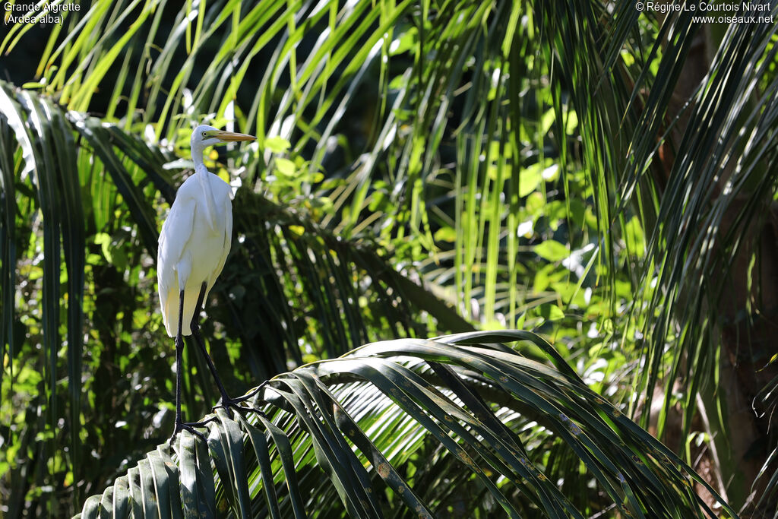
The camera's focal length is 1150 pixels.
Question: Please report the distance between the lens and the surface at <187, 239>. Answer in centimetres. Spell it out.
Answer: two hundred ninety-one centimetres

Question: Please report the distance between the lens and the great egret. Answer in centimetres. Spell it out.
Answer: two hundred ninety-two centimetres

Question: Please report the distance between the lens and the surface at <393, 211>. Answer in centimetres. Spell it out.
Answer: three hundred forty-eight centimetres

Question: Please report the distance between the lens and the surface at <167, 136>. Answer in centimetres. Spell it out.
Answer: three hundred forty-two centimetres

